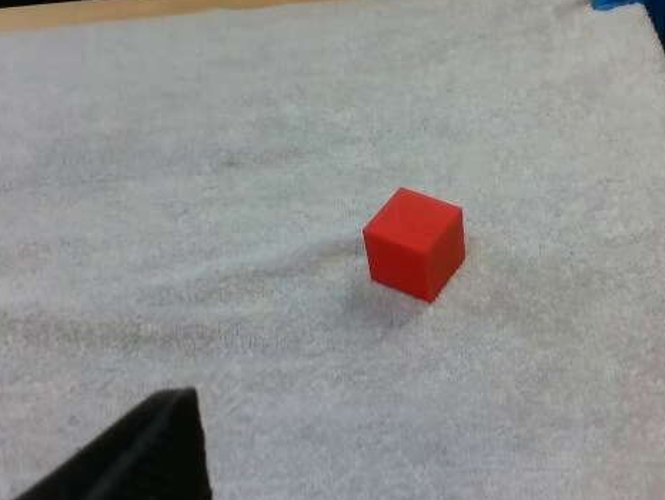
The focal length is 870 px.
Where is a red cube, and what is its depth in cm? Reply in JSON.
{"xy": [415, 237], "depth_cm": 44.6}
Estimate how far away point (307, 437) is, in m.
0.414
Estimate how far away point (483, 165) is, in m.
0.539
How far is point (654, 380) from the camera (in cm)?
41.8
